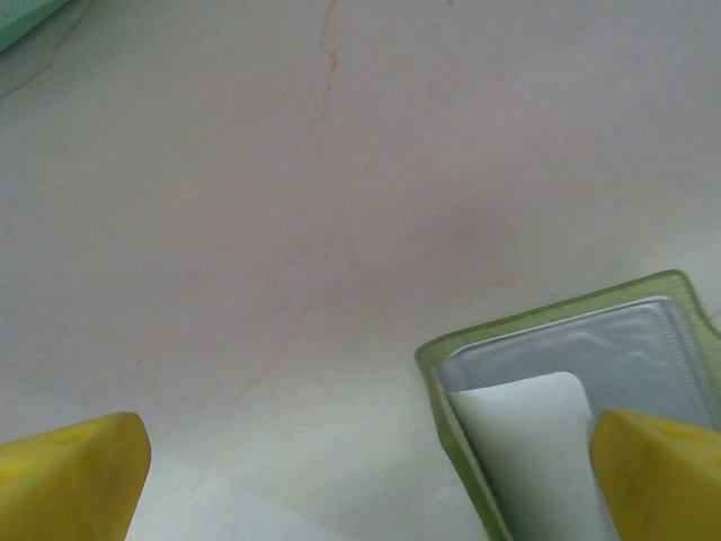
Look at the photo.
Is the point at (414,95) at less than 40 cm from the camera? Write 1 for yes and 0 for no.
1
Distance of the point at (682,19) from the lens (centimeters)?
13.1 cm
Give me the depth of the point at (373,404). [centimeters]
16.5 cm
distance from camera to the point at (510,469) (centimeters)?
14.8 cm
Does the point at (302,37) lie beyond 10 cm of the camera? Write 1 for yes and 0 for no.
1
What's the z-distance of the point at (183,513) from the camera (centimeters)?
18.9 cm
